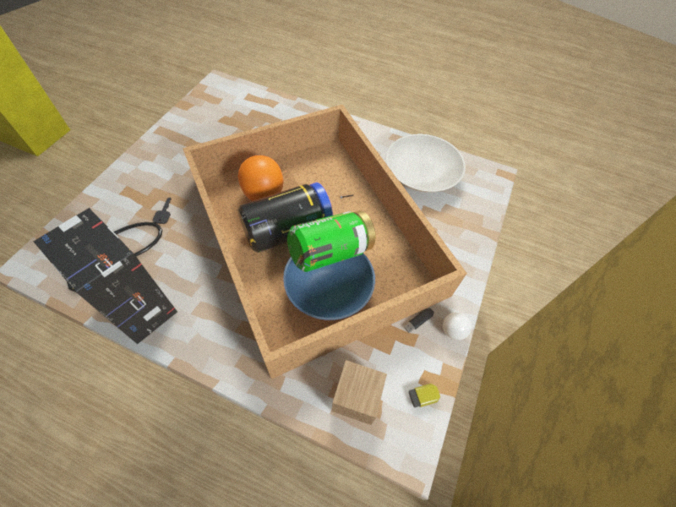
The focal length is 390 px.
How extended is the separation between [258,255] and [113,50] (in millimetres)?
2458

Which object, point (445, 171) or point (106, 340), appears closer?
point (445, 171)

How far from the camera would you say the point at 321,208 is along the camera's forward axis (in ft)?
1.995

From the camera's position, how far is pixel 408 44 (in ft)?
8.322

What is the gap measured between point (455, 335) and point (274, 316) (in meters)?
0.263

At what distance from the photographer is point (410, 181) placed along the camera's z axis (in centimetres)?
73.4

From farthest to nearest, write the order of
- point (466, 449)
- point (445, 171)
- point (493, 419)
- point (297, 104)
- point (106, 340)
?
point (106, 340), point (466, 449), point (493, 419), point (297, 104), point (445, 171)

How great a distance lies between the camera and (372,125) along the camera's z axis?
819 millimetres

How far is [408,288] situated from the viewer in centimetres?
61.4

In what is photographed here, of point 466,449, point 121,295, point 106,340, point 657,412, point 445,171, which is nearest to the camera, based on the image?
point 121,295

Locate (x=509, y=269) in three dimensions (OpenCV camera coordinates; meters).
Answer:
(0.726, 0.066, 1.655)

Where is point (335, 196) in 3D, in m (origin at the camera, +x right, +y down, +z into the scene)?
(-0.005, -0.103, 0.708)

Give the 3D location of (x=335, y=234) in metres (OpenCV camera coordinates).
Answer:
(-0.004, -0.026, 0.535)

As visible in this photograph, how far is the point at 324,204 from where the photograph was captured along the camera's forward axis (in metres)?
0.610

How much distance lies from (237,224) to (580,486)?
70.6 centimetres

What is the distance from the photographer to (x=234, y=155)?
703 millimetres

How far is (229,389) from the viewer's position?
52.5 centimetres

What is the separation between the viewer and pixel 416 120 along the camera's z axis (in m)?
2.140

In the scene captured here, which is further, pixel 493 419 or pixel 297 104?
pixel 493 419

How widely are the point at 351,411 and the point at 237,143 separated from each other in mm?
480

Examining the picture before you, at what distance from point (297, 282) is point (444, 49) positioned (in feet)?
8.125

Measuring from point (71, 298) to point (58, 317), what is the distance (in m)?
1.100

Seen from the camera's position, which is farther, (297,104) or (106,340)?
(106,340)
